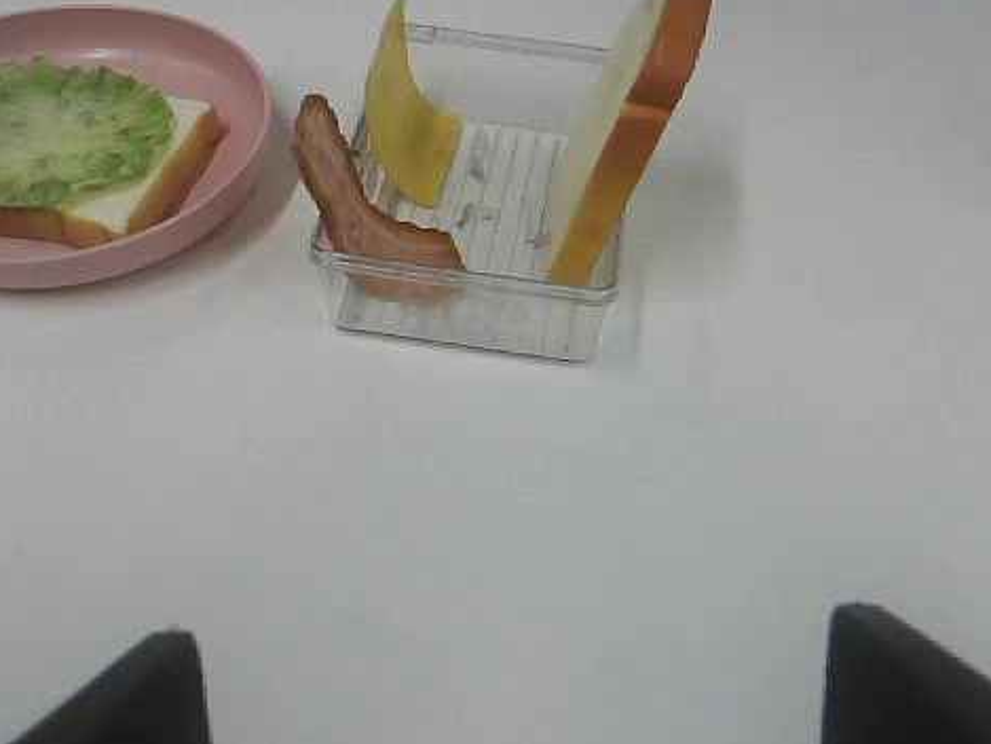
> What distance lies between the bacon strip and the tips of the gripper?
Roughly 365 mm
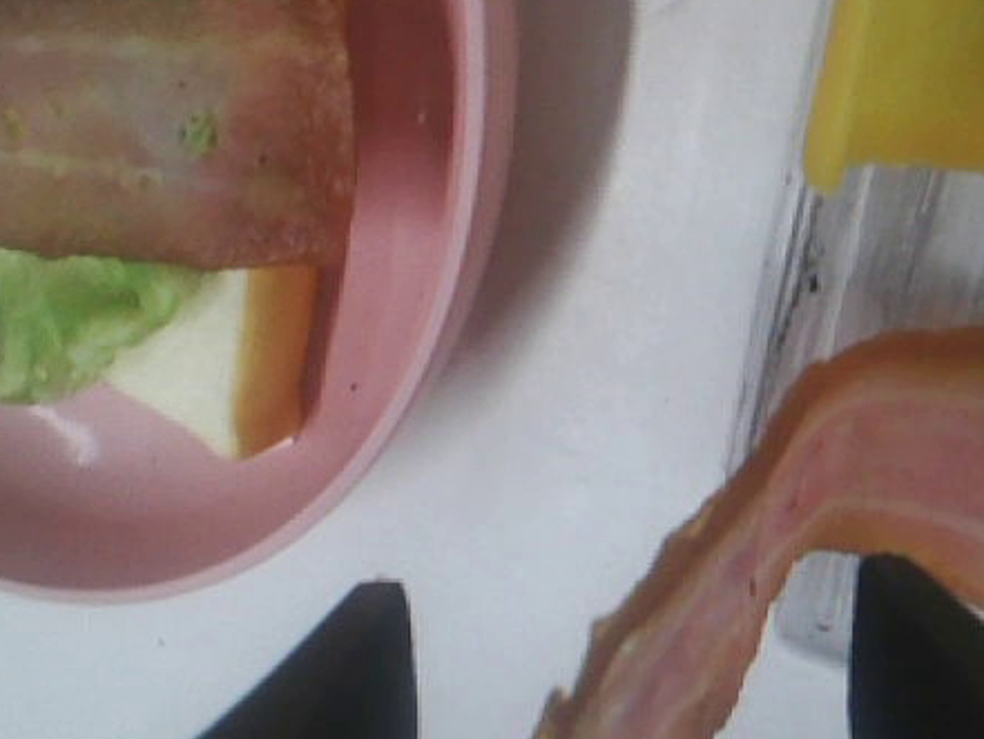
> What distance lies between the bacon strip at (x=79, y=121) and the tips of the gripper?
Roughly 131 mm
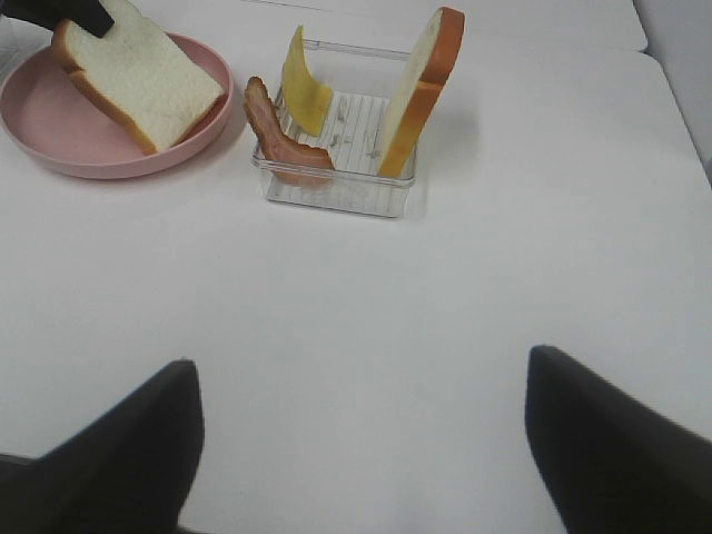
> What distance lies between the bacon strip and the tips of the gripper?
Roughly 366 mm
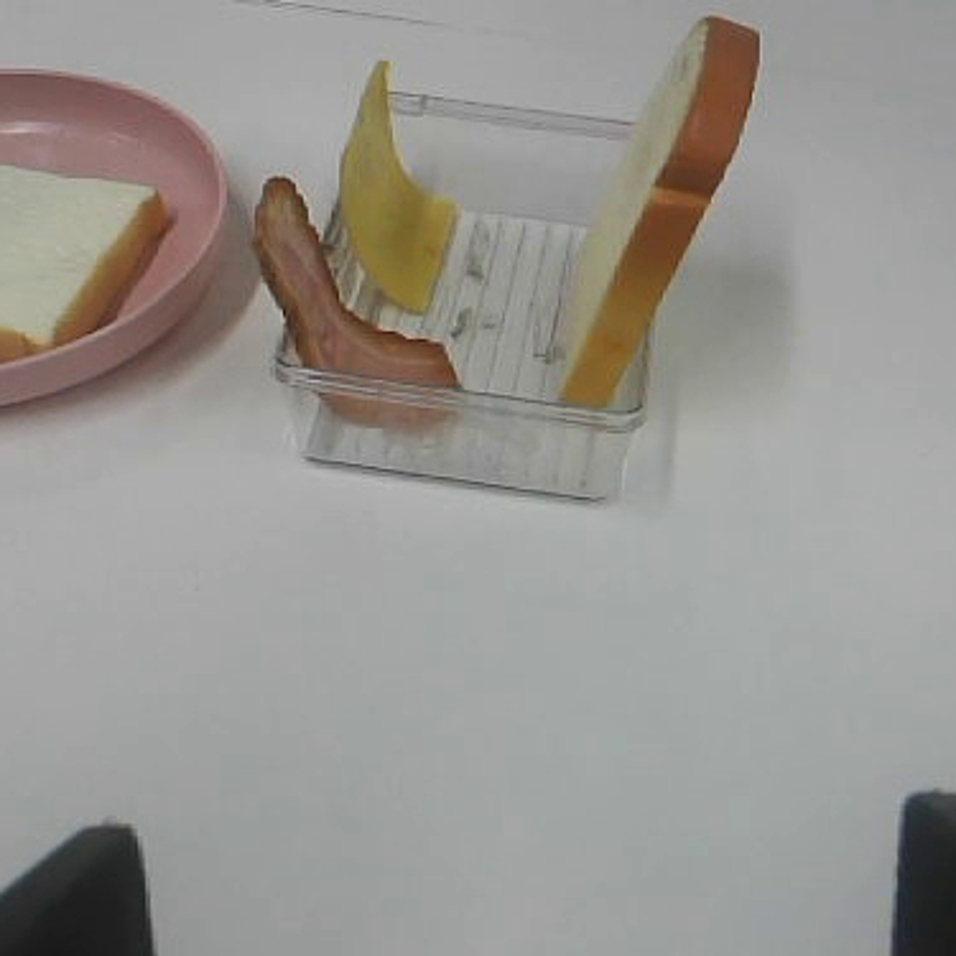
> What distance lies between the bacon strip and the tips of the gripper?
Roughly 365 mm
